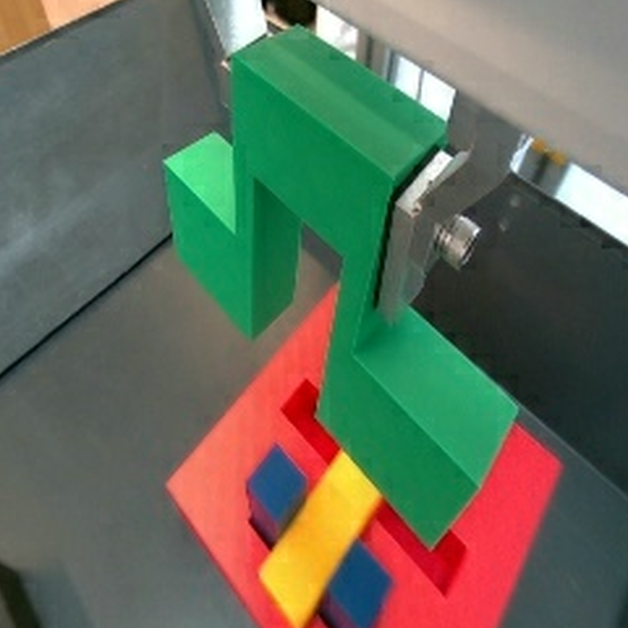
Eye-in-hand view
**Question:** What's the depth of the board at pixel (236, 490) in this frame?
**Answer:** 0.321 m

**Question:** Work out whether point (103, 307) or point (495, 270) is the more distant one.
**Answer:** point (103, 307)

**Question:** depth from camera for point (419, 11)
**Answer:** 0.072 m

**Question:** How far is point (378, 27) from me, looking through this camera?
**Answer:** 0.078 m

**Question:** Distance of point (150, 299) from the lens?
**Answer:** 0.467 m

